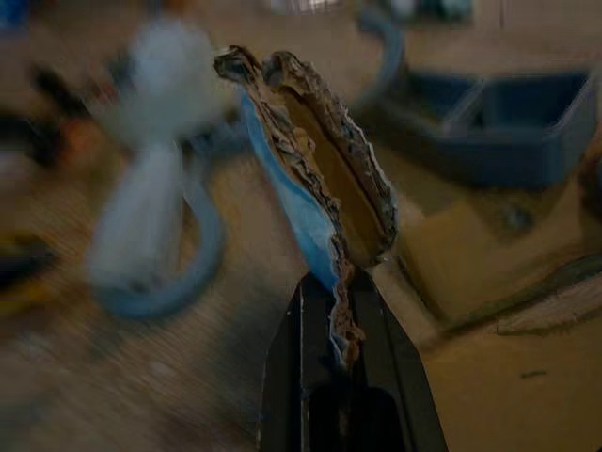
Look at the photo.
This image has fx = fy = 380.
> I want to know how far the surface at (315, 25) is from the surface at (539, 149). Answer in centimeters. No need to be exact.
19 centimeters
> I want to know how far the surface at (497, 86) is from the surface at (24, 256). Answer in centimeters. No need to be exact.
24 centimeters
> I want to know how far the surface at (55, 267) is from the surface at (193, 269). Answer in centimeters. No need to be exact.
8 centimeters
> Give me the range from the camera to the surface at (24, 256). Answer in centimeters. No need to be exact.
19 centimeters
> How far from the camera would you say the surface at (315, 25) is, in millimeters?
277 millimeters
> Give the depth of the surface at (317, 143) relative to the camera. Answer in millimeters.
99 millimeters
